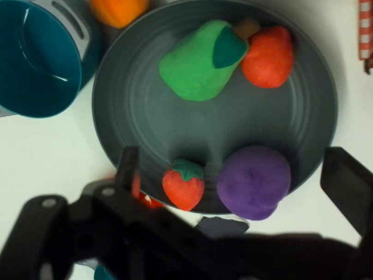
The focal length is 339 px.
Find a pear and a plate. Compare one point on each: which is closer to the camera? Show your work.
Pear: pixel (200, 67), depth ≈ 29.4 cm
Plate: pixel (208, 120), depth ≈ 39.1 cm
Depths: 29.4 < 39.1
Answer: pear
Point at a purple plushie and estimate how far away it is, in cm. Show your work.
Position in the image: (254, 182)
Edges: (230, 211), (277, 151)
Span in the image = √((277 - 230)² + (211 - 151)²) = 76 px
Actual span ≈ 8.2 cm
Depth = focal length · actual span / span in the image = 339 · 8.2 / 76 = 36.6 cm
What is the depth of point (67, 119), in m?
0.434
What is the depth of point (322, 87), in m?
0.325
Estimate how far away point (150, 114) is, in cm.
39.9
